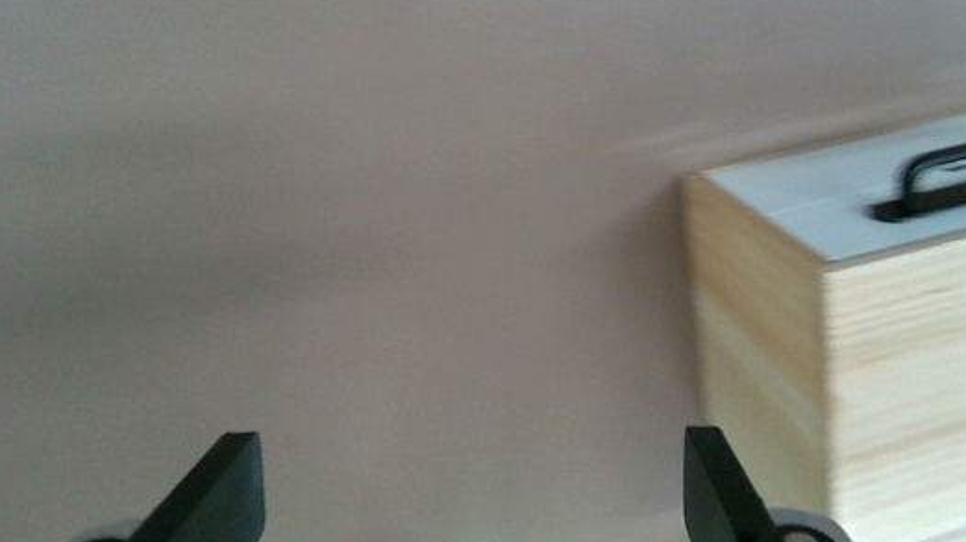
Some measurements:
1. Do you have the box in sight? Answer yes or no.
Yes
